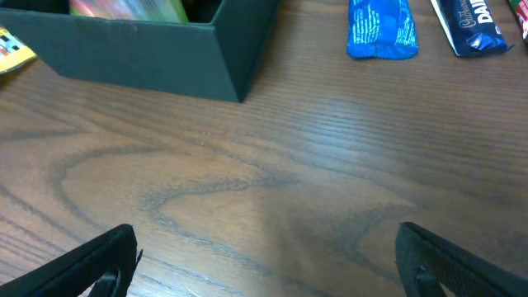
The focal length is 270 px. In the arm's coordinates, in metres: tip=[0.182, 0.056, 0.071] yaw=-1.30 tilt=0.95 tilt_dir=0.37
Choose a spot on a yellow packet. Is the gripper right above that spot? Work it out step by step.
Yellow packet: pixel (17, 54)
Going straight down, the gripper lands at: (280, 269)
Gap right in the image: about -0.287 m
Gap up in the image: about 0.216 m
Image right, in the arm's axes = (cos(yaw), sin(yaw)) = (cos(-1.30), sin(-1.30)) = (0.267, -0.964)
Image up, in the arm's axes = (-sin(yaw), cos(yaw)) = (0.964, 0.267)
Move = gap right * image right + gap up * image up = -0.287 * (0.267, -0.964) + 0.216 * (0.964, 0.267) = (0.132, 0.334) m
Goal = tip + move = (0.182, 0.056) + (0.132, 0.334) = (0.314, 0.390) m
Distance to move = sqrt(0.132^2 + 0.334^2) = 0.359 m
Lined up (within 0.02 m)? 0.359 >= 0.02, so no
